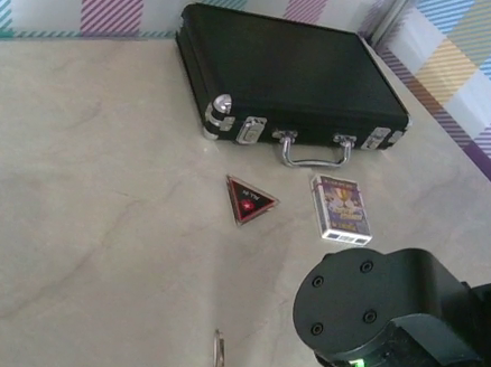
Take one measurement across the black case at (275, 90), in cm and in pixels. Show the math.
Real size ≈ 30.8 cm
Opposite edges: (187, 73), (408, 116)
Size in the image = √((408 - 187)² + (116 - 73)²) = 225 px
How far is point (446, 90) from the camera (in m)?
0.821
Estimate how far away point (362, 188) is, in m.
0.594
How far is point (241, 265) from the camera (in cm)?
45.9
